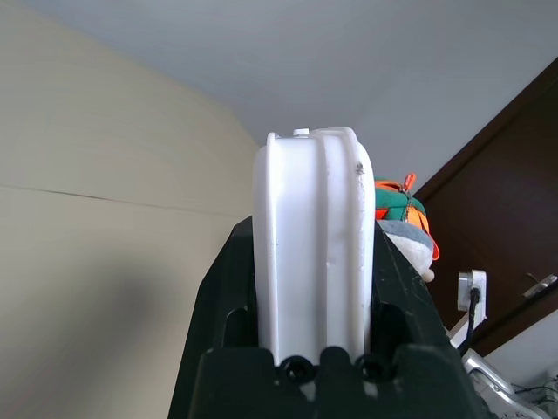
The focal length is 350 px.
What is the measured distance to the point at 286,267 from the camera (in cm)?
7.9

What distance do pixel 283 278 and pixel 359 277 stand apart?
0.056ft

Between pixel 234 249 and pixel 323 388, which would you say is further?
pixel 234 249

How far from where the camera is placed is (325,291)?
0.079 metres

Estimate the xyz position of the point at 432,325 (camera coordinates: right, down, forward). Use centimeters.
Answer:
(3.1, 2.3, 7.1)

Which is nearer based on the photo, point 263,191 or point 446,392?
point 446,392

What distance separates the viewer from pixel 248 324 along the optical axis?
0.258 ft

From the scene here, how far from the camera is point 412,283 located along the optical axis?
8.2cm

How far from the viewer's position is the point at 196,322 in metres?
0.074

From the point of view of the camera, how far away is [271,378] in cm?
6.1

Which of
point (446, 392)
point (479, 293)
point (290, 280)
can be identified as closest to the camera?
point (446, 392)

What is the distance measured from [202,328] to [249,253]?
0.083ft

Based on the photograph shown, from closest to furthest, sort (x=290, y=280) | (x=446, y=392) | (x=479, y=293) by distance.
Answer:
(x=446, y=392), (x=290, y=280), (x=479, y=293)

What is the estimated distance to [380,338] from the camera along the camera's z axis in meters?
0.078

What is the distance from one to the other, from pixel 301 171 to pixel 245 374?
1.74 inches

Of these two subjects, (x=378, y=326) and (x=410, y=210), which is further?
(x=410, y=210)

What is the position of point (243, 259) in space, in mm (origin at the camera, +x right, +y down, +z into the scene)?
(-10, 13, 90)

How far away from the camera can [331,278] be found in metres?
0.078

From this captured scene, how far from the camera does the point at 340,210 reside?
0.078m

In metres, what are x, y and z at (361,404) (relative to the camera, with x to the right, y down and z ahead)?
(0.013, 0.031, 0.056)

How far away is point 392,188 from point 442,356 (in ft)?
1.333

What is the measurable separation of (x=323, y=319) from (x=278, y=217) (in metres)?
0.025
